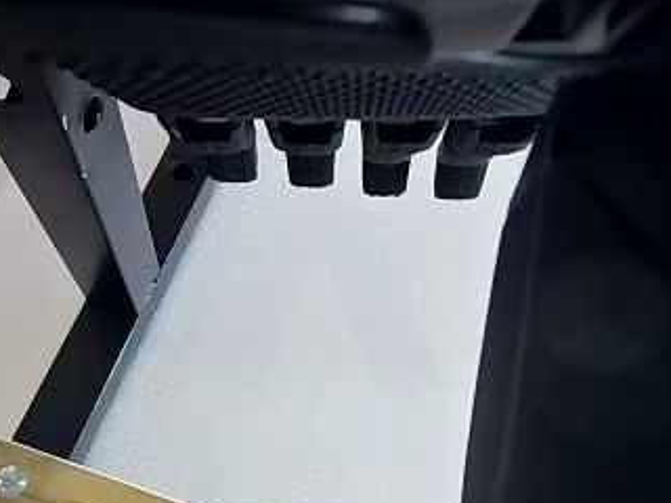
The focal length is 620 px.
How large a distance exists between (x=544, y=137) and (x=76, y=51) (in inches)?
1.82

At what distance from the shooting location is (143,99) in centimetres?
7.7

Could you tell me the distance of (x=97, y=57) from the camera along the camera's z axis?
65mm

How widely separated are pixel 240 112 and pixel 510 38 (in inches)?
1.41

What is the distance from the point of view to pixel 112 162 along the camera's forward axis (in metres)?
0.17

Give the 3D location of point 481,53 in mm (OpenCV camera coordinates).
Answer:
(14, -19, 60)

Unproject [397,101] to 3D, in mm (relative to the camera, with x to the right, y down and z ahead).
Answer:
(8, -18, 76)

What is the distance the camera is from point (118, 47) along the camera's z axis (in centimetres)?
6.4

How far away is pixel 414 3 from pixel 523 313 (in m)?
0.03

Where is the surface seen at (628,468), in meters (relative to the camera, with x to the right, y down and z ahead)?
(0.023, 0.017, 0.049)

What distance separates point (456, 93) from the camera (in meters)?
0.07

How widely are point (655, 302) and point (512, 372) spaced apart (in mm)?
14

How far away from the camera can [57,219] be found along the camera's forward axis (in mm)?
180

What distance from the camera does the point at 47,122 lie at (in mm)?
130

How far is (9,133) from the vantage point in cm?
13.6

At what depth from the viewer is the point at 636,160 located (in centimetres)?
5.0
